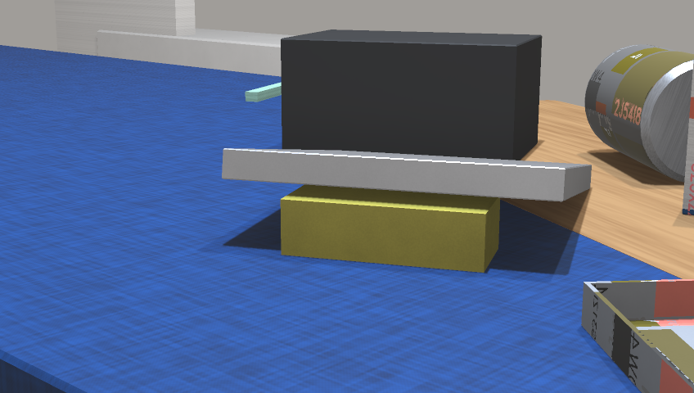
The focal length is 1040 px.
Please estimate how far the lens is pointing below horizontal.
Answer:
Roughly 13 degrees
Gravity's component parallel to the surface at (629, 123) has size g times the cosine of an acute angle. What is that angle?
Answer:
Roughly 5 degrees
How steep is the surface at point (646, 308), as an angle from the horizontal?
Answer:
Roughly 90 degrees
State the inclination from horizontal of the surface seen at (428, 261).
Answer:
Roughly 90 degrees
